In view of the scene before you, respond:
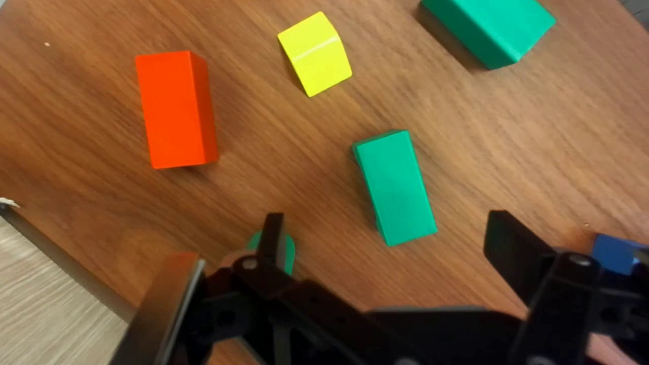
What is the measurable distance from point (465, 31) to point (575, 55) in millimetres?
76

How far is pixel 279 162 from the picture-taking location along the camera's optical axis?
24.4cm

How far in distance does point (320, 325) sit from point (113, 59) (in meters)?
0.23

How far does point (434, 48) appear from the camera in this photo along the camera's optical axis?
232mm

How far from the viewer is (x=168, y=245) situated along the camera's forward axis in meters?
0.25

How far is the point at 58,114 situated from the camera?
0.24 metres

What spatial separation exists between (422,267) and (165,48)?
0.22 meters

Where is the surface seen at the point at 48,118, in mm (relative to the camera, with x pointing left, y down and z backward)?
(180, -43, -242)

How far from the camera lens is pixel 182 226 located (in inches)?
9.84

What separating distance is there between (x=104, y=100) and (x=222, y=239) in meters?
0.12

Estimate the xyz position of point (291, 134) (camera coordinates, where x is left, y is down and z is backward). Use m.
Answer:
(0.022, -0.032, -0.241)

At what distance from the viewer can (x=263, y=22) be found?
0.23 meters

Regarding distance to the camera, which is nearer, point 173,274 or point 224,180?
point 173,274

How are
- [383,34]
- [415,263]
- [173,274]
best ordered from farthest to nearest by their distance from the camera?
[415,263] > [383,34] > [173,274]

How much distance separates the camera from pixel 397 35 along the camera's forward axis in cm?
23.2

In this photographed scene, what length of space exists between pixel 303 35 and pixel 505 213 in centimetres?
14.8

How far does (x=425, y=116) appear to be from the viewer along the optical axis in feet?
0.78

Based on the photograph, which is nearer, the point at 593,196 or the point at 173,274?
the point at 173,274

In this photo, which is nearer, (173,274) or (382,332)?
(382,332)

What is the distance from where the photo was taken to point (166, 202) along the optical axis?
0.813 ft

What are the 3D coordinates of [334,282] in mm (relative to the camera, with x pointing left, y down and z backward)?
(-6, 67, -254)

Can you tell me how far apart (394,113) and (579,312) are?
0.557ft

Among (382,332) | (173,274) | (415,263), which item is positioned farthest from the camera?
(415,263)
